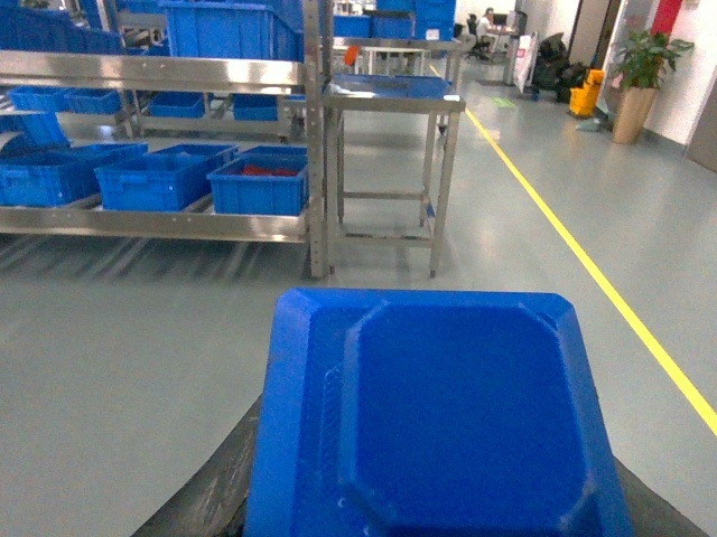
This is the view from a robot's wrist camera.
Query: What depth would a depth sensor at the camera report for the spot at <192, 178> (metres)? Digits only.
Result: 1.9
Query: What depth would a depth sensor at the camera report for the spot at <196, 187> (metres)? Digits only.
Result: 1.9
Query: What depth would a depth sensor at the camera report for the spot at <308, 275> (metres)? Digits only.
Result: 2.1
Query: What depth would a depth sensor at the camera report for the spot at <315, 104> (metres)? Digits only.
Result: 1.6
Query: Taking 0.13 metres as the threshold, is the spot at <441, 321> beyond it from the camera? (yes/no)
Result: No.
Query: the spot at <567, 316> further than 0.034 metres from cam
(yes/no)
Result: Yes.
